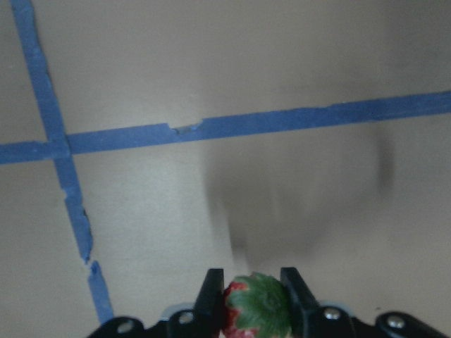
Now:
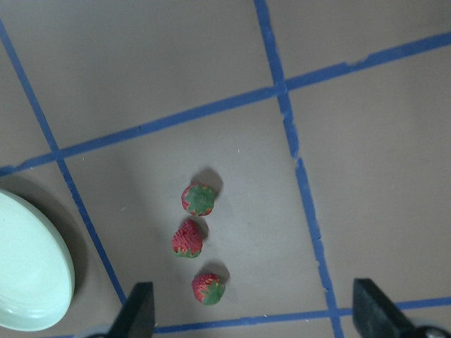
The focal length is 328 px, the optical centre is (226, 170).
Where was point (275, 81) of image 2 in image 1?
[49, 134]
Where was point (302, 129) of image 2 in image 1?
[96, 218]
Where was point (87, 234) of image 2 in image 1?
out of view
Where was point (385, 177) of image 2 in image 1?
hidden
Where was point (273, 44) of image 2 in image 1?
[44, 71]
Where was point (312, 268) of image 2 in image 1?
out of view
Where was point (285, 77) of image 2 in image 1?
[66, 132]
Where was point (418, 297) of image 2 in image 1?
out of view
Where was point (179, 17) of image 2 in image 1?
out of view
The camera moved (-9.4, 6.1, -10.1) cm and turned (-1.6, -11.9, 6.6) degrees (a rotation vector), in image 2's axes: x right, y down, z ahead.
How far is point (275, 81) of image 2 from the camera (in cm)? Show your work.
Match in image 1: (49, 134)
Lens distortion: small
Without the rotation = (49, 134) rotated by (1.6, 11.9, -6.6) degrees = (126, 143)
Disparity in x = 126 - 275 = -149 px
Pixels from centre = 126 - 226 = -100 px
Depth = (focal length * move right - pixels from centre * move ahead) / disparity = (328 * (-9.4) - (-100) * (-10.1)) / (-149) = (-3083.2 - 1010) / (-149) = -4093.2 / (-149) = 27.5 cm
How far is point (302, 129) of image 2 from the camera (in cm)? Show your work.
Match in image 1: (96, 218)
Lens distortion: small
Without the rotation = (96, 218) rotated by (1.6, 11.9, -6.6) degrees = (175, 216)
Disparity in x = 175 - 302 = -127 px
Pixels from centre = 175 - 226 = -51 px
Depth = (focal length * move right - pixels from centre * move ahead) / disparity = (328 * (-9.4) - (-51) * (-10.1)) / (-127) = (-3083.2 - 515.1) / (-127) = -3598.3 / (-127) = 28.3 cm
